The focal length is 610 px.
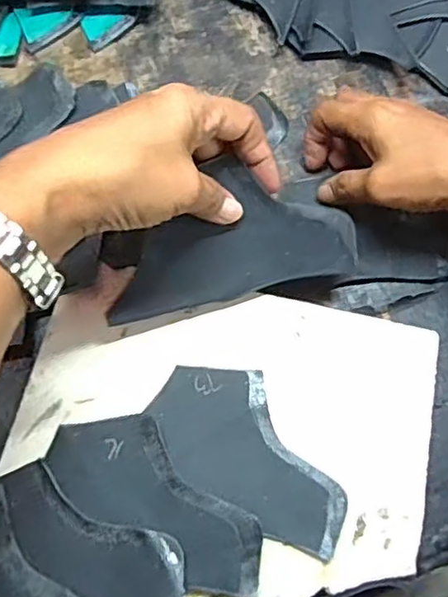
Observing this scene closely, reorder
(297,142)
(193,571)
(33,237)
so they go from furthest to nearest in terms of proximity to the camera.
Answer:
(297,142), (193,571), (33,237)

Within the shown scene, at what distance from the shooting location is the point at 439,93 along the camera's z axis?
1.415 ft

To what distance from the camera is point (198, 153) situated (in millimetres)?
327

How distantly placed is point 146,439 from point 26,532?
6.8 centimetres

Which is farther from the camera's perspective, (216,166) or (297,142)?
(297,142)

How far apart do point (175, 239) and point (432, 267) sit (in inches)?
6.71

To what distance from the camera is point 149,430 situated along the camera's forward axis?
32.5cm

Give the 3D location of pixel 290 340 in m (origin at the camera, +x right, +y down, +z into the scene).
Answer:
(0.039, 0.024, 0.353)

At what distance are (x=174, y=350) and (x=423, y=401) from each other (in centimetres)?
14.4

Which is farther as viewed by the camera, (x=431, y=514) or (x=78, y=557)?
(x=431, y=514)

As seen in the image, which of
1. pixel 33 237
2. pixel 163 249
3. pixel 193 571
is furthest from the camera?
pixel 163 249

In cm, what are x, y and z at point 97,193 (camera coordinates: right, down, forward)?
(-5.0, -4.3, 25.3)

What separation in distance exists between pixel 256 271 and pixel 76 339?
0.11 metres

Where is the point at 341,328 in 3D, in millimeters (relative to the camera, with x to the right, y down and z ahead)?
(70, 17, 357)

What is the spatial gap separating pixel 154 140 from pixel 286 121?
18.4cm

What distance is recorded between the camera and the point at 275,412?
0.34 metres

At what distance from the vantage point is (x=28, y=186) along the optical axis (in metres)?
0.24

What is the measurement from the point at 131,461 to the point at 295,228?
0.15 m

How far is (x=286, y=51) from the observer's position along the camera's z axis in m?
0.44

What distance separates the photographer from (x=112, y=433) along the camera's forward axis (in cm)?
32.6

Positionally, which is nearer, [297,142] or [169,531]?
[169,531]

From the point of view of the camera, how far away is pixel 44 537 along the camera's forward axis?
31.2cm

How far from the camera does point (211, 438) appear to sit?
1.087 feet
